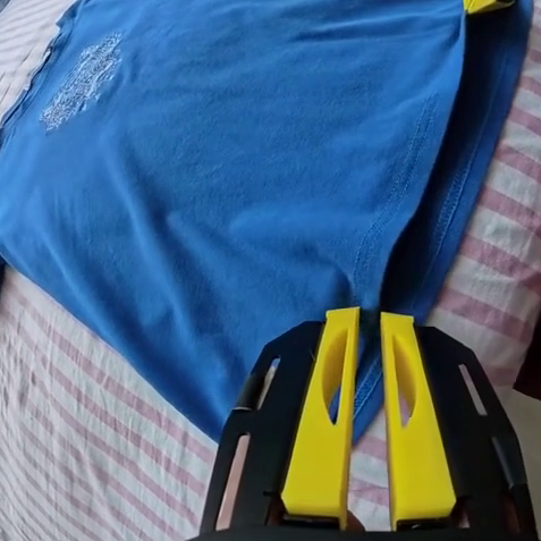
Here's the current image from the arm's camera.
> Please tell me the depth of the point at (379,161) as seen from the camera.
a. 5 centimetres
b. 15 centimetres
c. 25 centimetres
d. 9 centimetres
c
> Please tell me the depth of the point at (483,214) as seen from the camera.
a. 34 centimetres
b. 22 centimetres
b
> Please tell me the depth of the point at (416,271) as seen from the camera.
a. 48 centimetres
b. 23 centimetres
b
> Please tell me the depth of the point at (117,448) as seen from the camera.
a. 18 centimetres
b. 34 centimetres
b
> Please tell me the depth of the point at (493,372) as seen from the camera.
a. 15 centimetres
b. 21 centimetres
b
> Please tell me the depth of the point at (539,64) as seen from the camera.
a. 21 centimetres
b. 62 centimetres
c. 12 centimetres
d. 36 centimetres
a
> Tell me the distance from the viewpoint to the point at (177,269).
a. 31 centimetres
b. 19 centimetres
a
